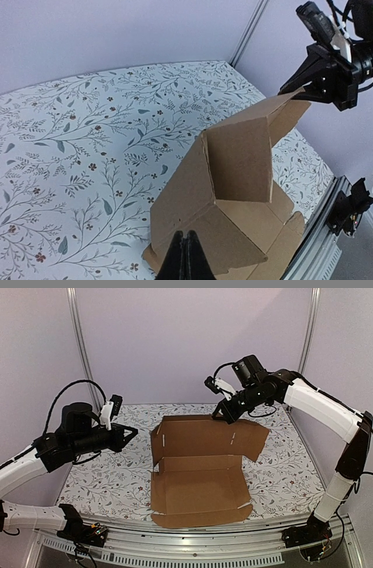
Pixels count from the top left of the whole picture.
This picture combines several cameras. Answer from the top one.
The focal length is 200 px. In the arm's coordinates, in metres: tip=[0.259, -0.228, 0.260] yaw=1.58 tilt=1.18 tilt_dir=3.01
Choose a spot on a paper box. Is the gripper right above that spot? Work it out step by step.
Paper box: at (233, 193)
Going straight down, the gripper lands at: (136, 266)
Offset right in the image ≈ 0.054 m
Offset up in the image ≈ 0.049 m
Image right, in the arm's axes = (cos(yaw), sin(yaw)) = (cos(1.58), sin(1.58)) = (-0.009, 1.000)
Image up, in the arm's axes = (-sin(yaw), cos(yaw)) = (-1.000, -0.009)
Move = offset right × image right + offset up × image up = 0.054 × (-0.009, 1.000) + 0.049 × (-1.000, -0.009) = (-0.049, 0.054) m
Goal = tip + move = (0.259, -0.228) + (-0.049, 0.054) = (0.210, -0.174) m
Distance to move = √((-0.049)² + 0.054²) = 0.073 m
Lined up (within 0.02 m)? 0.073 ≥ 0.02, so no
